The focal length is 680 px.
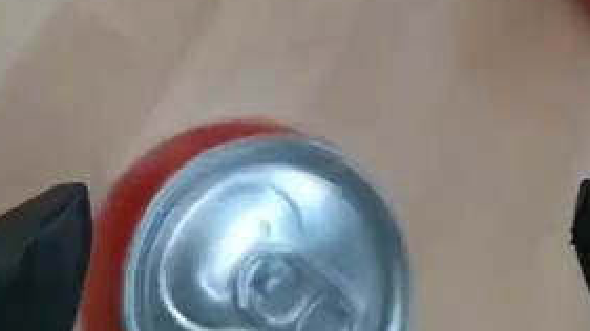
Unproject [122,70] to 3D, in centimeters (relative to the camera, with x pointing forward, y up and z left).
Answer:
(23.9, 3.4, 6.1)

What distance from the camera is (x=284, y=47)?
261 millimetres

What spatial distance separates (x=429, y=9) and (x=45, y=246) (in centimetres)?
22.9

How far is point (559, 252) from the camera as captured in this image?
29.0 centimetres

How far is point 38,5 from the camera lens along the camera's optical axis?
0.760 ft

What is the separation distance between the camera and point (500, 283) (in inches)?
10.96

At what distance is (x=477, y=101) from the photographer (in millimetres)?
288

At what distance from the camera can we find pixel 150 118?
240 millimetres

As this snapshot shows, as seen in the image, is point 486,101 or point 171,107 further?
point 486,101

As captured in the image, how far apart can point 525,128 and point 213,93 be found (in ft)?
0.447

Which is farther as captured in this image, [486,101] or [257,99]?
[486,101]

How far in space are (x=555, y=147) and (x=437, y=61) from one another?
0.213ft

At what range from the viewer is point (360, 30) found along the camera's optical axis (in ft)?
0.896

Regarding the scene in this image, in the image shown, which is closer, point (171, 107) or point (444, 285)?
point (171, 107)

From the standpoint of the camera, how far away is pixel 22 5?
230 mm

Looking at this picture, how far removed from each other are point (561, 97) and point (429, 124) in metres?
0.069

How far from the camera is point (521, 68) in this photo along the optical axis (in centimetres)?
29.8

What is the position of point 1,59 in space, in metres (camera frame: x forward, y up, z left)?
(0.225, 0.036, 0.100)

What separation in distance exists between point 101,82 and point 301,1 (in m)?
0.085

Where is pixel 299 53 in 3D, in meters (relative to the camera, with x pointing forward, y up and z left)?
(0.263, 0.044, -0.001)

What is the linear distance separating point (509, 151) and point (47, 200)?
8.94 inches
